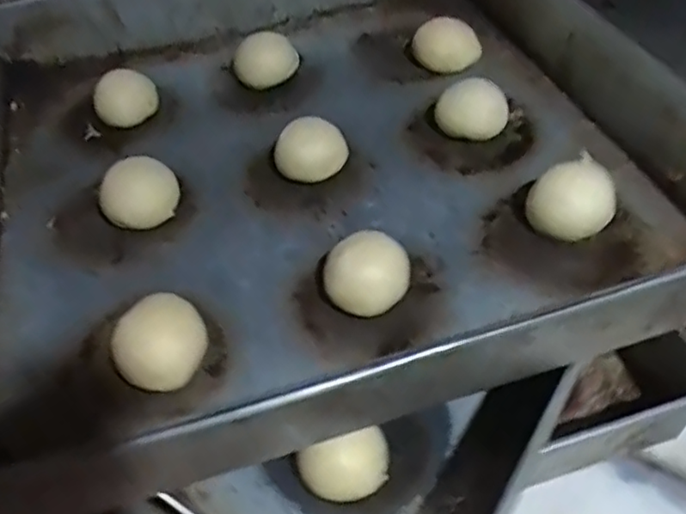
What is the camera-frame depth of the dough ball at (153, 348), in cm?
31.6
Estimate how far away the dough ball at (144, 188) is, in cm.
39.5
